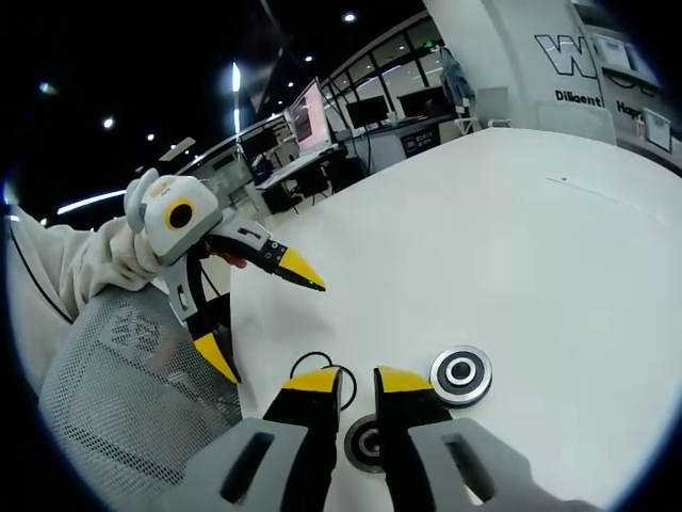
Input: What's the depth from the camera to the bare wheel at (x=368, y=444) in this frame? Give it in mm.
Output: 101
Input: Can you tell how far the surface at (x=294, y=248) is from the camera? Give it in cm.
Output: 41.0
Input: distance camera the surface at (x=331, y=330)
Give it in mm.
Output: 216
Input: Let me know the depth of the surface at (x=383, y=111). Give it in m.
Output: 2.287
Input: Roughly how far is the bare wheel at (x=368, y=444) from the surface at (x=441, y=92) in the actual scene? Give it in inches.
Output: 126.3
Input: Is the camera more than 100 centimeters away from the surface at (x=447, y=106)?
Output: Yep
